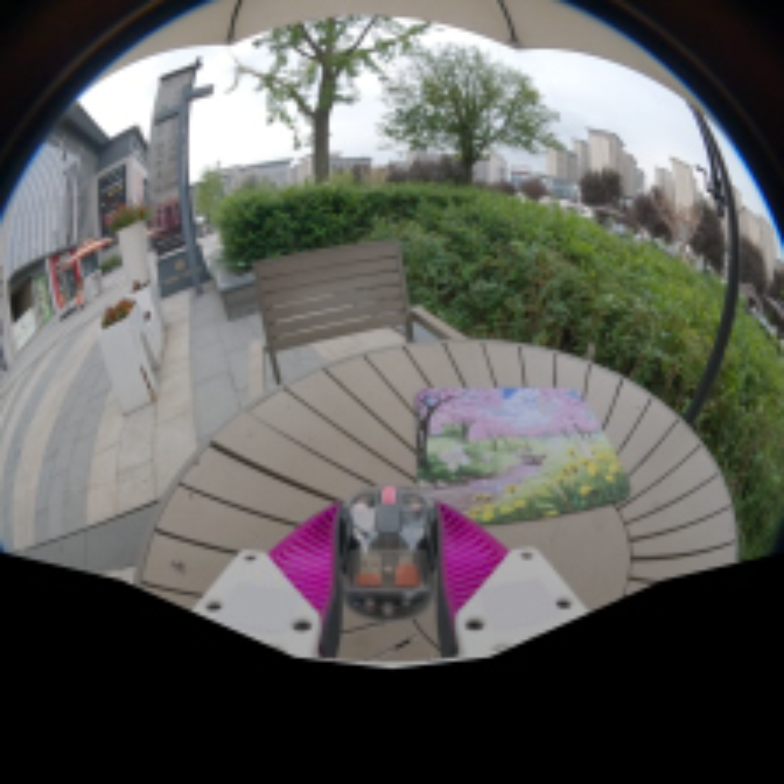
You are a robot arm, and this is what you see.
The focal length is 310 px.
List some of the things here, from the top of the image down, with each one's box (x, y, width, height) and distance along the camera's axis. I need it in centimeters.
1. green tree: [196, 164, 28, 60]; 353.2 cm
2. brown wooden chair: [252, 242, 210, 143]; 91.2 cm
3. white planter: [130, 287, 34, 81]; 212.9 cm
4. colorful floral placemat: [416, 388, 214, 137]; 34.1 cm

